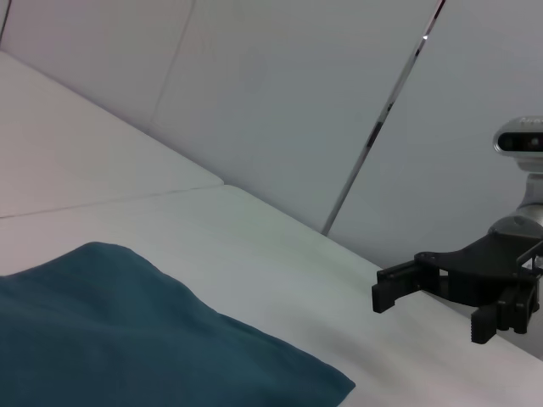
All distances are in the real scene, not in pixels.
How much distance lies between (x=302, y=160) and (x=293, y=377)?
18.31 inches

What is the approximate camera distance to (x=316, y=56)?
31.70 inches

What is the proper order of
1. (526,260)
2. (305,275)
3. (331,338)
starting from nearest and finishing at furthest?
(526,260) < (331,338) < (305,275)

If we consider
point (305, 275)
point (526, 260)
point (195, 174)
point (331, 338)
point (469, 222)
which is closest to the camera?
point (526, 260)

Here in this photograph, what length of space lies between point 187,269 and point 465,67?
0.472 m

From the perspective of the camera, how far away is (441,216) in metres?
0.766

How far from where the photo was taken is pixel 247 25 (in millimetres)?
852

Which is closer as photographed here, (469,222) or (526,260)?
(526,260)

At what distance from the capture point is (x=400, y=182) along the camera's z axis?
0.780 metres

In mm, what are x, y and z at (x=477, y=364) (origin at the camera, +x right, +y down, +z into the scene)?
(255, 190, 629)

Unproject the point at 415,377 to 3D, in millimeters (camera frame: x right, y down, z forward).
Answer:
(153, 175, 534)

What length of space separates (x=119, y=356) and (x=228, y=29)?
0.642 m

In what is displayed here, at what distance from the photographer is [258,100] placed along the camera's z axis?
86.3 centimetres

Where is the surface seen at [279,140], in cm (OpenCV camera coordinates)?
(2.3, -11.1, 85.7)

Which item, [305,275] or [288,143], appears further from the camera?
[288,143]

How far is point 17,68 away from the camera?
1.001 meters

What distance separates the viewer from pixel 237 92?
0.880m

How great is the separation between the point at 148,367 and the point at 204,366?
1.83 inches

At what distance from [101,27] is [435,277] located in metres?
0.820

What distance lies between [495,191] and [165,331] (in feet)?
1.702

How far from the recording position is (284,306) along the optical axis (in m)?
0.559

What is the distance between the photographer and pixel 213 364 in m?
0.409

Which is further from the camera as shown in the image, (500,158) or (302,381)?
(500,158)
